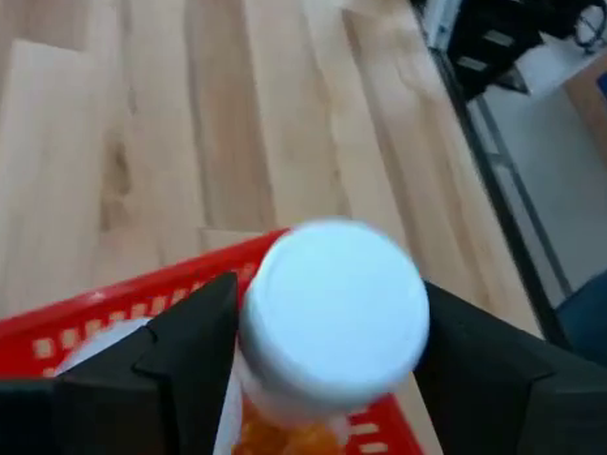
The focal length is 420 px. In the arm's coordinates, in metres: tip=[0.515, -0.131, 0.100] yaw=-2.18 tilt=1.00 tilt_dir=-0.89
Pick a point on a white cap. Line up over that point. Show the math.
White cap: at (333, 318)
Where the gripper would land: (325, 297)
Error right in the picture ≈ -0.011 m
Error up in the picture ≈ -0.015 m
Picture right, in the arm's axes = (cos(yaw), sin(yaw)) = (cos(-2.18), sin(-2.18)) = (-0.572, -0.820)
Picture up, in the arm's axes = (-sin(yaw), cos(yaw)) = (0.820, -0.572)
Move = error right * picture right + error up * picture up = -0.011 * (-0.572, -0.820) + (-0.015) * (0.820, -0.572) = (-0.006, 0.018) m
Target = tip + move = (0.515, -0.131) + (-0.006, 0.018) = (0.509, -0.113) m
Distance to move = sqrt((-0.006)^2 + 0.018^2) = 0.019 m
Lined up to begin with (within 0.02 m)? 0.019 < 0.02, so yes
